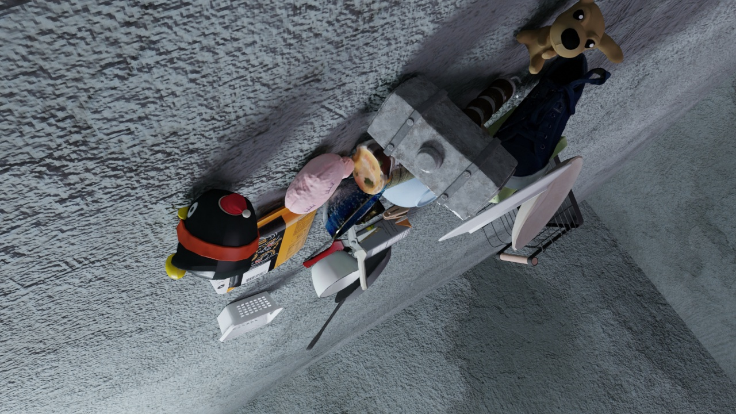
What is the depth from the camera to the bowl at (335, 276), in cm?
117.2
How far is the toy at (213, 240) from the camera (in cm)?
62.6
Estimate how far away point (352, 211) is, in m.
0.79
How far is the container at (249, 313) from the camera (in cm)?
109.7
